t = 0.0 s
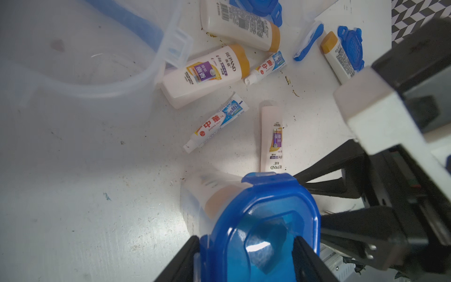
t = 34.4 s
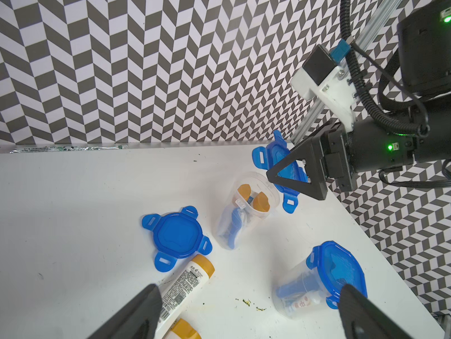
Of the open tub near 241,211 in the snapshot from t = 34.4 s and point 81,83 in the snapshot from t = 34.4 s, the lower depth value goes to the open tub near 241,211 in the snapshot from t = 34.4 s.
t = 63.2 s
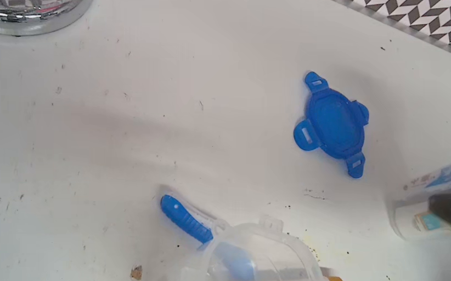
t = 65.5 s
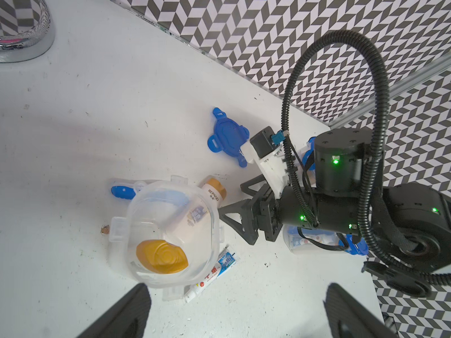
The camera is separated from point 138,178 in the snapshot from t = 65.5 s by 28.5 cm.
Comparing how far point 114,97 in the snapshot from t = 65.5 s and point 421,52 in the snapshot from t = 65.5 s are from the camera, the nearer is point 114,97 in the snapshot from t = 65.5 s.
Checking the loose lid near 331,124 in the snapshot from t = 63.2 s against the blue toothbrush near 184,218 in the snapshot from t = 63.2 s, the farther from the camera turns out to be the loose lid.
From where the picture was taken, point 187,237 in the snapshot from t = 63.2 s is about 33.5 cm away.
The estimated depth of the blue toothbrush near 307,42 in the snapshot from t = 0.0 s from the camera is 30.0 cm.
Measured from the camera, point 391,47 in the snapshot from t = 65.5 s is 55.2 cm away.
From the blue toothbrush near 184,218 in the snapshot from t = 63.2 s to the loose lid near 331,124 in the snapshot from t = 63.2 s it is 22.0 cm.
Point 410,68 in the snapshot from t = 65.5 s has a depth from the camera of 62.4 cm.
